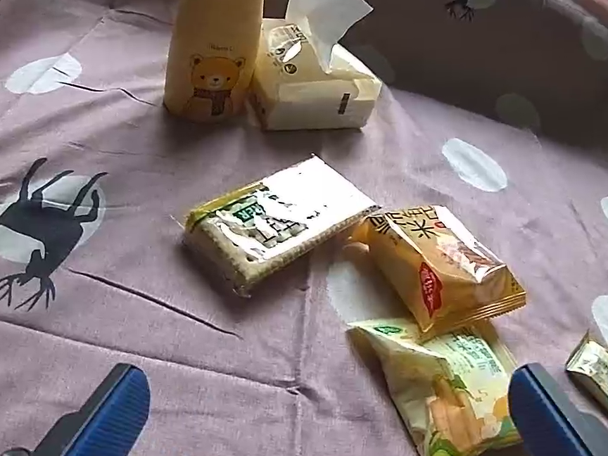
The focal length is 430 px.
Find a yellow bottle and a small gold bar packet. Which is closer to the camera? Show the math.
Yellow bottle: pixel (217, 28), depth: about 26.0 cm
Small gold bar packet: pixel (451, 282), depth: about 21.5 cm
Depths: 21.5 < 26.0
Closer to the camera: small gold bar packet
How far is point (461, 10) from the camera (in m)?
0.45
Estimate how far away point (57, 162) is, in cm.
22.9
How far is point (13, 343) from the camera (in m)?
0.15
